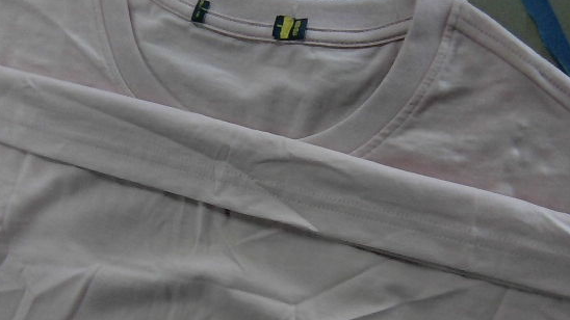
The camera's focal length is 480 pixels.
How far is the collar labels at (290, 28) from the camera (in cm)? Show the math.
Actual span ≈ 1.7 cm
Edges: (273, 28), (306, 28)
Apparent span = 306 - 273 = 33 px
Depth = focal length · actual span / apparent span = 480 · 1.7 / 33 = 24.7 cm
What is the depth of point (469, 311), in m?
0.235
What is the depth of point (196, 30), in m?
0.260
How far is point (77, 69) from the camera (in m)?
0.275
